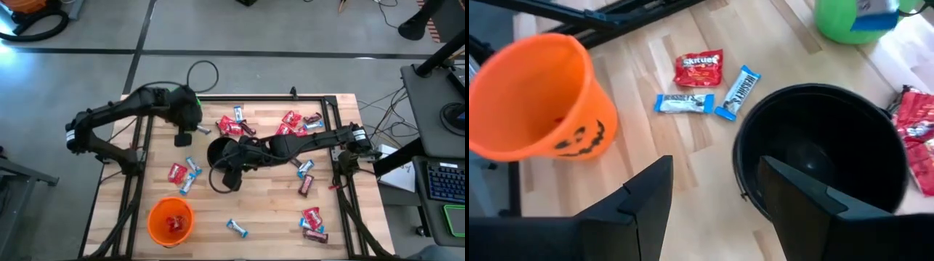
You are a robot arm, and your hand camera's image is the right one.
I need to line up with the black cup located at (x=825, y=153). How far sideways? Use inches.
6.2 inches right.
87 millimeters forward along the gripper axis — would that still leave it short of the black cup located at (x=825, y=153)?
Yes.
